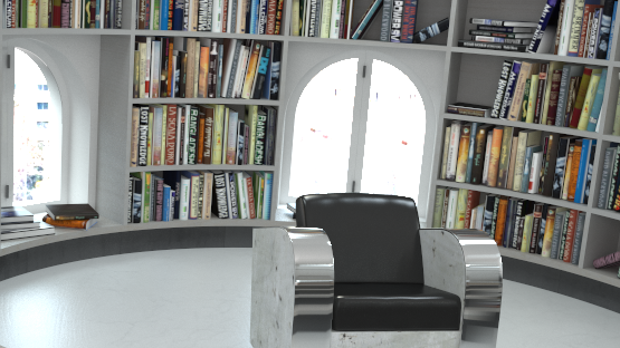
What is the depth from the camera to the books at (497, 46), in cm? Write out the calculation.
Opposite edges: (457, 44), (526, 47)
Physical span across the line of sight ≈ 39.2 cm
Span in the image = √((526 - 457)² + (47 - 44)²) = 69 px
Focal length ≈ 990 px
Distance from the camera = focal length · physical span / span in the image = 990 · 39.2 / 69 = 562.4 cm
